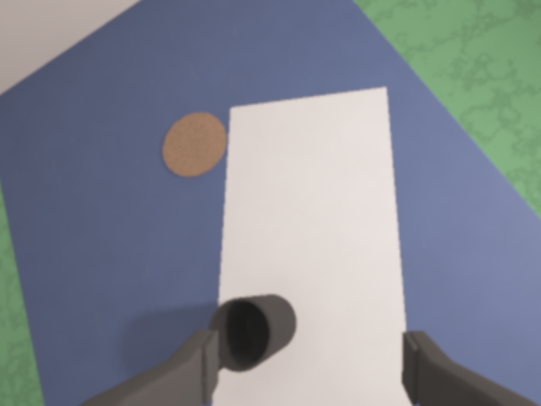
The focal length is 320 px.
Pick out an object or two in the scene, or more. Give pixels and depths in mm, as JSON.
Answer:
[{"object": "mug", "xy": [252, 329], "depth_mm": 401}, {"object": "coaster", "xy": [195, 145], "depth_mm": 497}]

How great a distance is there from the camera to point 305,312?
1.272ft

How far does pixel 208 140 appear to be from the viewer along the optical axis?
0.491 metres

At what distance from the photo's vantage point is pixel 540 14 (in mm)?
1127

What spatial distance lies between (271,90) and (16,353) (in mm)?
1745

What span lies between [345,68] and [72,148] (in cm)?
47.0

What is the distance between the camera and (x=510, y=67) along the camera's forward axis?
112.1 centimetres

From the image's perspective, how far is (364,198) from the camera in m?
0.395

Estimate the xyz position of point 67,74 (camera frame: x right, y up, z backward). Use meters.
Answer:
(-0.367, 0.237, -0.635)

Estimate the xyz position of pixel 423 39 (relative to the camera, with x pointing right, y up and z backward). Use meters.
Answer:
(0.657, 0.696, -1.267)

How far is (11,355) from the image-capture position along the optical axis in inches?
61.78

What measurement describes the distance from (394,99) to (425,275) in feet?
0.764

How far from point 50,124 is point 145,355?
1.434 ft

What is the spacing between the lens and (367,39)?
1.468 ft

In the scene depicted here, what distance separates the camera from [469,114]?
113.4 cm
